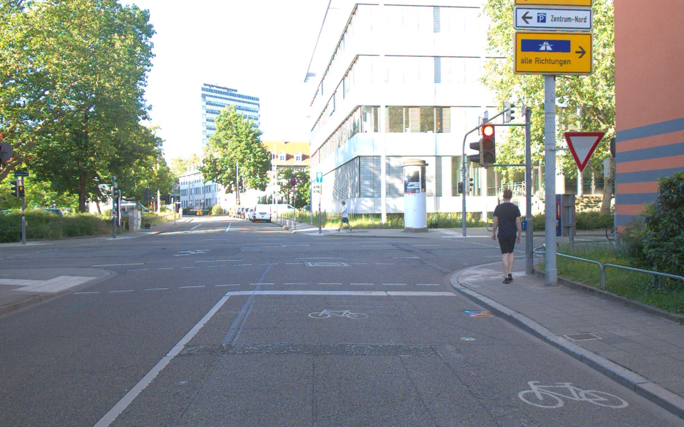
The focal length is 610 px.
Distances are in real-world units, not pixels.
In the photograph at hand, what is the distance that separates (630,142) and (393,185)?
1223 inches

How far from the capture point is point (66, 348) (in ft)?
23.5

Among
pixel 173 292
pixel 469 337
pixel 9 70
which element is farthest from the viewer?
pixel 9 70

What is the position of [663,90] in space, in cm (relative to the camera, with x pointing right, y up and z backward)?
(813, 297, -1529)

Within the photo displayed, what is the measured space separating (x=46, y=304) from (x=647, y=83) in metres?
15.1

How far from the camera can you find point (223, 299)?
10499 millimetres

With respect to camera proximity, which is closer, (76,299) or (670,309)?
(670,309)

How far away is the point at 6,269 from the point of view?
17.7m

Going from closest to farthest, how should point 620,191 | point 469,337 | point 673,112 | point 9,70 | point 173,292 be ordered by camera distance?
1. point 469,337
2. point 173,292
3. point 673,112
4. point 620,191
5. point 9,70

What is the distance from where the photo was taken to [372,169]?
47229 mm

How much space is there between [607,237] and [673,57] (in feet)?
14.8

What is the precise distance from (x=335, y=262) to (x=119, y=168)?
34.4 m

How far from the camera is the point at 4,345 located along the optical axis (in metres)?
7.61

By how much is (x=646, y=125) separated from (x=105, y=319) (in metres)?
14.0

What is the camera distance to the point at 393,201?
4731 cm

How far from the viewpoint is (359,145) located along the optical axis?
46955 millimetres

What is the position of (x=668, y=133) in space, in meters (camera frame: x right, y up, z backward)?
(8.18, 1.91, -15.17)

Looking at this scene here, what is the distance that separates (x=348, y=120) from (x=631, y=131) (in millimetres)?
38003

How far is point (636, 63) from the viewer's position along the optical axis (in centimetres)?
1635

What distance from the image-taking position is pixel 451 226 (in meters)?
40.0

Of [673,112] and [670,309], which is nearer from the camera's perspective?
[670,309]

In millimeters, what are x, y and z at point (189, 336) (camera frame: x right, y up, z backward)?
(-1891, -1462, -7538)

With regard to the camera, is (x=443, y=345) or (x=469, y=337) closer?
(x=443, y=345)
